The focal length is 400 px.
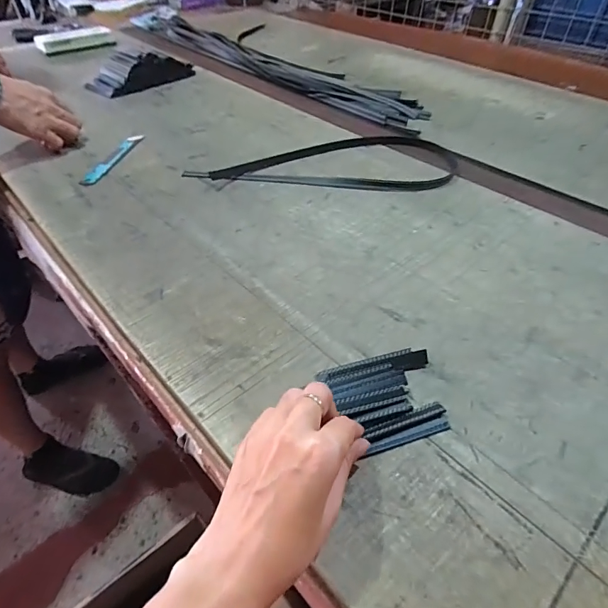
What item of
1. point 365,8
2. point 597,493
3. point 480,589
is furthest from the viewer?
point 365,8

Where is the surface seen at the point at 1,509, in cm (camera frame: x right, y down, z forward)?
(-80.0, 54.2, 102.6)

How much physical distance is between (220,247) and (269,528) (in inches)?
13.39

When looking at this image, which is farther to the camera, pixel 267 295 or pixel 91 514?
pixel 91 514

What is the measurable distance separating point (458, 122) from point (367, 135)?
19.8 cm

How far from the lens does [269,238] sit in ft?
1.618

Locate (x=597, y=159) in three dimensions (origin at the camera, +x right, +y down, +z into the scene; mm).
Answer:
(497, -243, 693)

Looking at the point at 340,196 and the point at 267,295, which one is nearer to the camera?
the point at 267,295

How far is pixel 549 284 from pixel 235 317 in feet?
1.112

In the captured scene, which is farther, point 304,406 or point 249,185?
point 249,185

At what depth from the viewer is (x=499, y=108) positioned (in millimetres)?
830

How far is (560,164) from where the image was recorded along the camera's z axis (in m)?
0.669

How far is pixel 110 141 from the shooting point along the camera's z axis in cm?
68.2

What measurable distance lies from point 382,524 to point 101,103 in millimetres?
901

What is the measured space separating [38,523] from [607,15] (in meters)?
2.826

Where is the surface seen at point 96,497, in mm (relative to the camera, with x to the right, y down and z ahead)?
(-561, 525, 1056)

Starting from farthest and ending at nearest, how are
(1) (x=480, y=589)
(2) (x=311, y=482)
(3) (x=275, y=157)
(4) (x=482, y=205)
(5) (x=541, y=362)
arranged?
(3) (x=275, y=157) → (4) (x=482, y=205) → (5) (x=541, y=362) → (1) (x=480, y=589) → (2) (x=311, y=482)

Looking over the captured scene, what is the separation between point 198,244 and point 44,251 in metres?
0.226

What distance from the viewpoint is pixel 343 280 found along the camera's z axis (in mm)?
442

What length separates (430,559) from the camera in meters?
0.251

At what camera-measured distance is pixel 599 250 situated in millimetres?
490

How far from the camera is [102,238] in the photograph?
0.490 metres

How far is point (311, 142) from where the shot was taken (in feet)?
2.299
